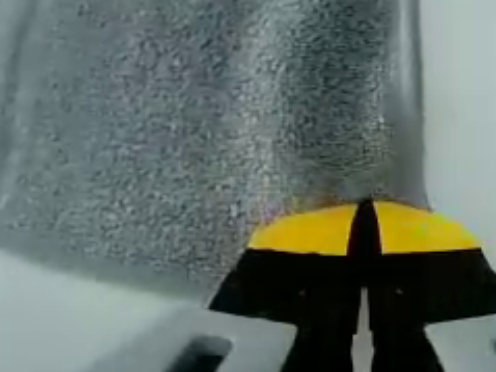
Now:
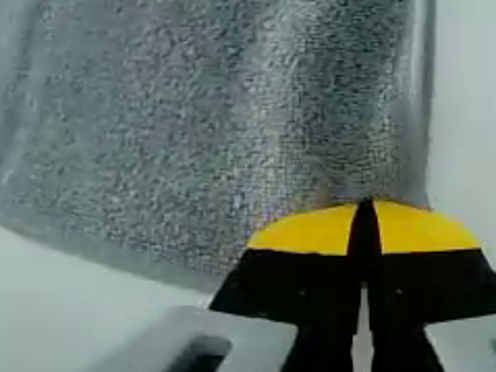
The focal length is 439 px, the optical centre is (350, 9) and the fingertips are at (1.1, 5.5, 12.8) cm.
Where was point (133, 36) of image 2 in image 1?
[119, 51]
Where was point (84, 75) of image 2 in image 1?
[72, 94]
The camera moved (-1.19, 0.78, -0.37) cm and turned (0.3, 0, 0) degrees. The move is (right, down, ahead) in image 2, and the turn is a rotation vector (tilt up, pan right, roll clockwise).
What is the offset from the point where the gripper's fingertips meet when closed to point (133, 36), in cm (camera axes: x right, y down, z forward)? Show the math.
Match in image 1: (119, 51)
Lens distortion: too large to triangulate
Depth by eye ≈ 14.7 cm
Right of the camera ≈ -8.0 cm
Down from the camera ≈ 1.0 cm
From the fingertips = (right, down, depth) - fingertips = (-8.0, 1.0, 14.7) - (1.1, 5.5, 12.8) = (-9.1, -4.5, 1.9) cm
Between the fingers? no
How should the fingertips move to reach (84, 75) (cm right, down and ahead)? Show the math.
Match in image 1: (72, 94)
Lens distortion: too large to triangulate
Depth by eye ≈ 14.1 cm
Right of the camera ≈ -10.0 cm
Down from the camera ≈ 2.5 cm
From the fingertips = (right, down, depth) - fingertips = (-10.0, 2.5, 14.1) - (1.1, 5.5, 12.8) = (-11.1, -3.0, 1.3) cm
Between the fingers? no
